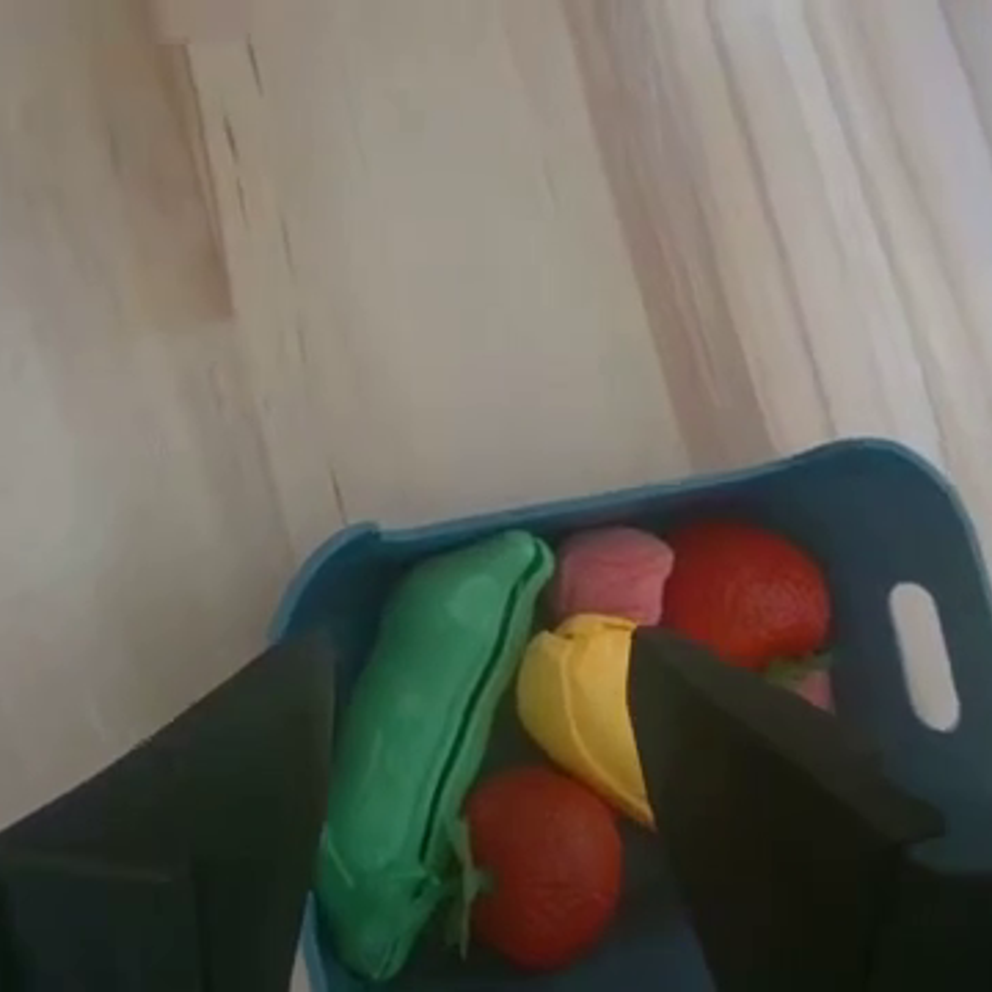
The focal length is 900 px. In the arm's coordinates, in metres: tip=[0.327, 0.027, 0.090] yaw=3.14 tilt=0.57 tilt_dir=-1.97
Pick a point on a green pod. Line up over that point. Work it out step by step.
Green pod: pixel (456, 621)
Where the gripper would land: (372, 651)
Offset right in the picture: about 0.016 m
Offset up in the picture: about 0.006 m
Picture right, in the arm's axes = (cos(yaw), sin(yaw)) = (cos(3.14), sin(3.14)) = (-1.000, 0.002)
Picture up, in the arm's axes = (-sin(yaw), cos(yaw)) = (-0.002, -1.000)
Move = offset right * picture right + offset up * picture up = 0.016 * (-1.000, 0.002) + 0.006 * (-0.002, -1.000) = (-0.016, -0.006) m
Goal = tip + move = (0.327, 0.027) + (-0.016, -0.006) = (0.311, 0.021) m
Distance to move = sqrt((-0.016)^2 + (-0.006)^2) = 0.017 m
Lined up to begin with (within 0.02 m)? 0.017 < 0.02, so yes
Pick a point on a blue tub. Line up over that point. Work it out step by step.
Blue tub: pixel (852, 497)
Where the gripper would land: (372, 651)
Offset right in the picture: about 0.106 m
Offset up in the picture: about 0.034 m
Picture right, in the arm's axes = (cos(yaw), sin(yaw)) = (cos(3.14), sin(3.14)) = (-1.000, 0.002)
Picture up, in the arm's axes = (-sin(yaw), cos(yaw)) = (-0.002, -1.000)
Move = offset right * picture right + offset up * picture up = 0.106 * (-1.000, 0.002) + 0.034 * (-0.002, -1.000) = (-0.106, -0.034) m
Goal = tip + move = (0.327, 0.027) + (-0.106, -0.034) = (0.221, -0.007) m
Distance to move = sqrt((-0.106)^2 + (-0.034)^2) = 0.111 m
Lined up to begin with (within 0.02 m)? 0.111 >= 0.02, so no
